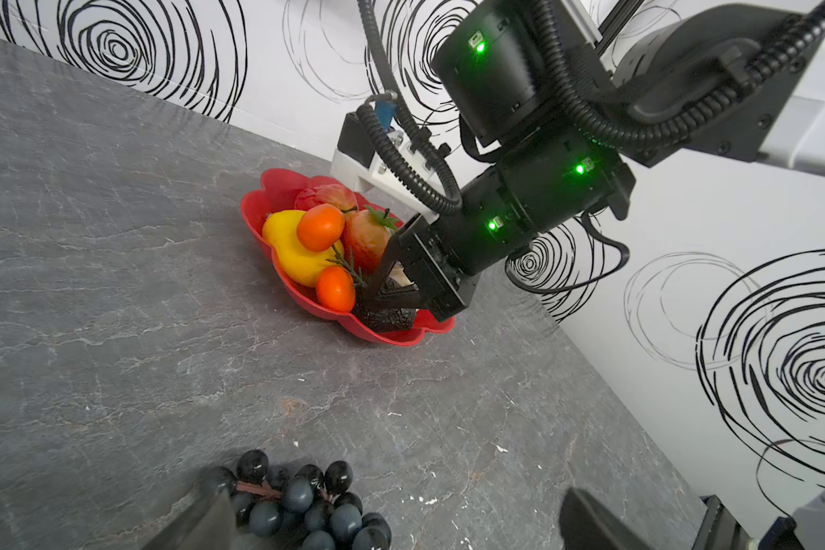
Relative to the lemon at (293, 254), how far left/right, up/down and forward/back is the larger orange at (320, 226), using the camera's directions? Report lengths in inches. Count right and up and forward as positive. (+1.1, +0.8, -0.6)
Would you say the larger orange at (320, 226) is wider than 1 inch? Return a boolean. True
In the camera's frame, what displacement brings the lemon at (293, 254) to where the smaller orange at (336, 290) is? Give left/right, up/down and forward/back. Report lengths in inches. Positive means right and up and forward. (+1.6, -1.2, -0.5)
